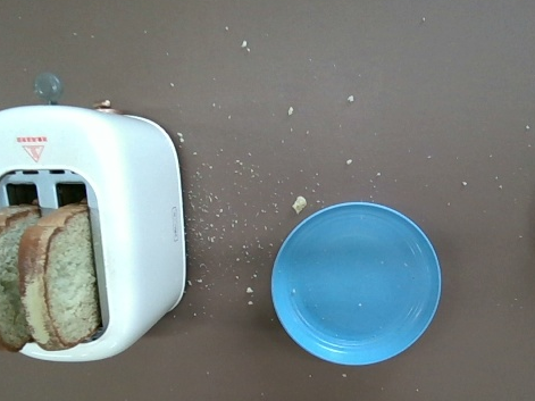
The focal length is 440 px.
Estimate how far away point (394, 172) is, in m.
0.509
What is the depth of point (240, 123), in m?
0.498
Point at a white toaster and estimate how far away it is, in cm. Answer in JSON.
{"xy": [53, 153], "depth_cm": 35.0}
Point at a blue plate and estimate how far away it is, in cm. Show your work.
Pixel: (357, 278)
Edges: (272, 283), (440, 283)
Apparent size = 440 − 272 = 168 px
Real size ≈ 19.7 cm
Distance from the camera = focal length × real size / apparent size = 440 × 19.7 / 168 = 51.6 cm
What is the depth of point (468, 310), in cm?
54.7
